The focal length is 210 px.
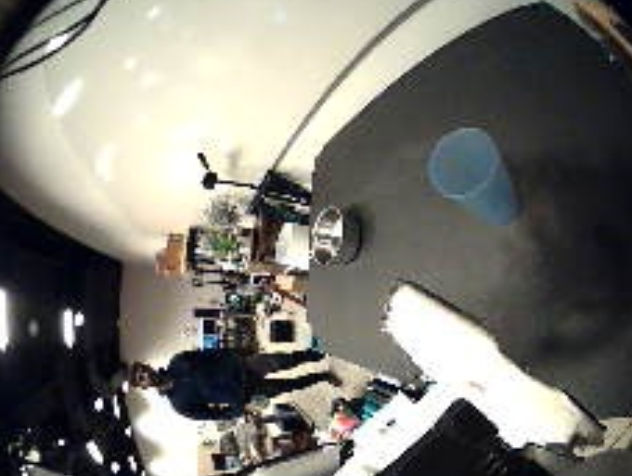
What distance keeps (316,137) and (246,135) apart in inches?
12.88

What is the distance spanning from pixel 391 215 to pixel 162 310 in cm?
595.9

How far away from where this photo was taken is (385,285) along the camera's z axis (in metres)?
0.512

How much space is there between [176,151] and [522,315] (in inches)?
57.96

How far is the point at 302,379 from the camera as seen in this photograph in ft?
5.378

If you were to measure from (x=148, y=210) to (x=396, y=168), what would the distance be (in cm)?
212.7

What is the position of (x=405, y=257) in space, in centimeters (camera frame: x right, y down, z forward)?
(21.0, 4.3, 47.5)

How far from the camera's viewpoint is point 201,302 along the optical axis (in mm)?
5110

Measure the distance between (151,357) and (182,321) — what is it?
1.259 m

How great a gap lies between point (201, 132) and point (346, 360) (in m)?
1.138

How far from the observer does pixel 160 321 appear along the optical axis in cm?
437.9

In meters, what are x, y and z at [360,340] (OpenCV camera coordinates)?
(0.123, 0.288, 0.544)

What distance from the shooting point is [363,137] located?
0.725 m

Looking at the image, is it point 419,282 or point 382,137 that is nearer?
point 419,282

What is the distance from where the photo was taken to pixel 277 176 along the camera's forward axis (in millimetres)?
1276

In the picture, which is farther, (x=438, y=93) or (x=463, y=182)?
(x=438, y=93)

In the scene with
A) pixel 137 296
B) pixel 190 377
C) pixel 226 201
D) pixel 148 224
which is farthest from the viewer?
pixel 137 296

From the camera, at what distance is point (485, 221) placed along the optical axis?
31.8cm

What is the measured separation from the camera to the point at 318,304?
78.3 centimetres

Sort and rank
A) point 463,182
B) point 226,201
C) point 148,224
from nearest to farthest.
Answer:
point 463,182, point 226,201, point 148,224

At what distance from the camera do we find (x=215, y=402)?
113.5 cm

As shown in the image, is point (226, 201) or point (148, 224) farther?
point (148, 224)

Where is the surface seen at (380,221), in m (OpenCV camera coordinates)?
(0.177, -0.049, 0.577)
